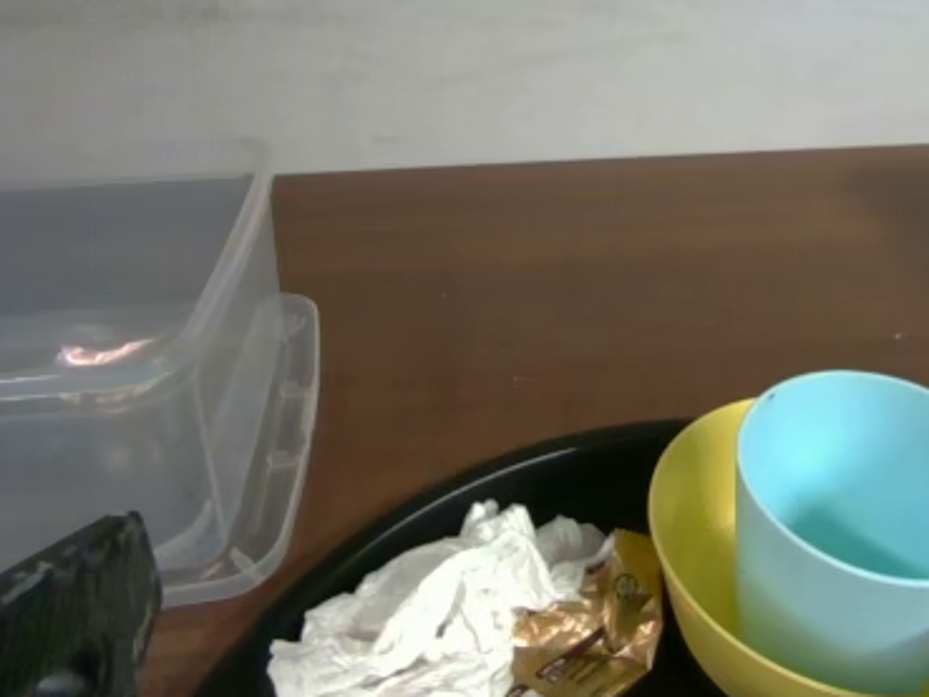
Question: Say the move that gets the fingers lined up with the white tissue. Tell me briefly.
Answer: 4.4 cm to the left and 12.9 cm down, roughly.

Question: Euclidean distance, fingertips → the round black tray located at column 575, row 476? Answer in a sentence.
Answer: The gap is 24.1 cm.

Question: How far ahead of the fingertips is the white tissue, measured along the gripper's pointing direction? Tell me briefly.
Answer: 8.9 cm along the approach axis.

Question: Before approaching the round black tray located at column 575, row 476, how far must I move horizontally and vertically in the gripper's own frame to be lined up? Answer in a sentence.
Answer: The in-plane displacement from the gripper axis to the round black tray located at column 575, row 476 amounts to 0.7 cm to the right and 15.0 cm down.

